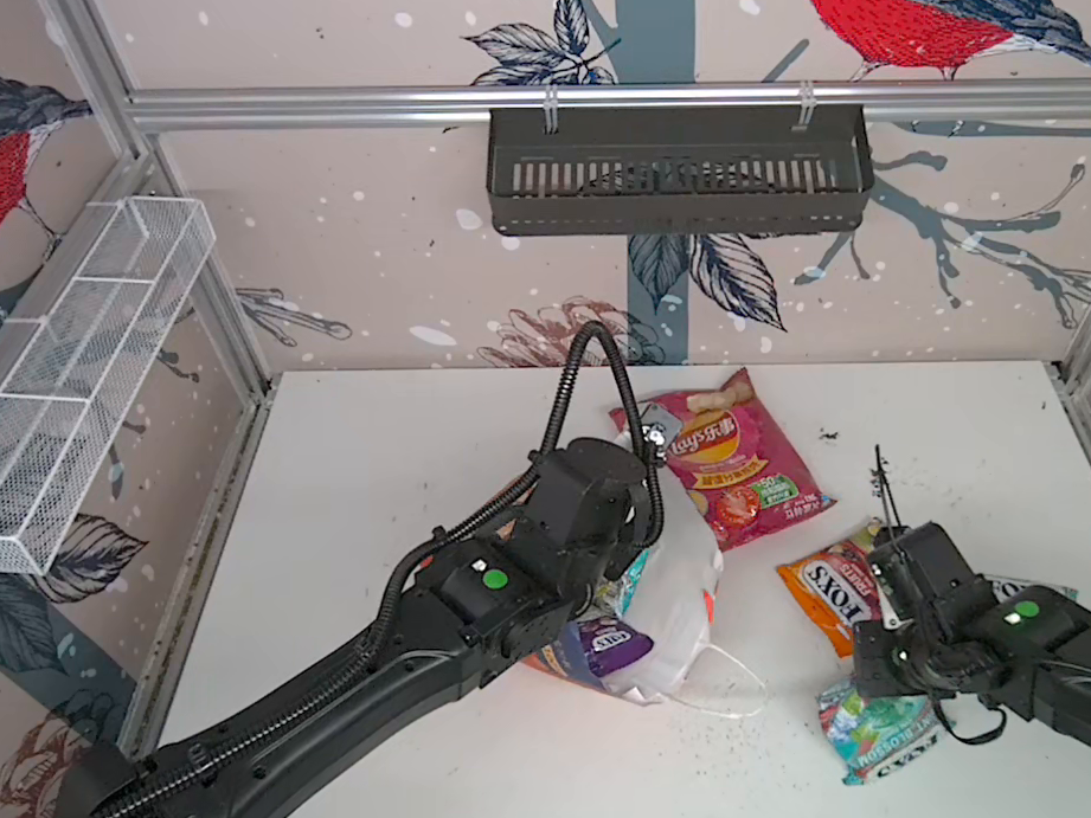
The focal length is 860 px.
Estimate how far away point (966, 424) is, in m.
1.176
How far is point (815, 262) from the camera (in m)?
1.152
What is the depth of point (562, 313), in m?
1.204
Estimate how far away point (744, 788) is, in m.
0.870
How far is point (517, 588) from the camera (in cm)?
54.5
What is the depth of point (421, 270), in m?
1.146
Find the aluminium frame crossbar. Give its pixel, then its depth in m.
(142, 110), 0.942 m
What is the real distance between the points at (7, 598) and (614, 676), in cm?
56.8
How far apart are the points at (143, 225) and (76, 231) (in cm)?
7.8
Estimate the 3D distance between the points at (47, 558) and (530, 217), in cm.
55.0
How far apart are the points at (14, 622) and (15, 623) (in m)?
0.002
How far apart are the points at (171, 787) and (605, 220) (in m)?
0.685
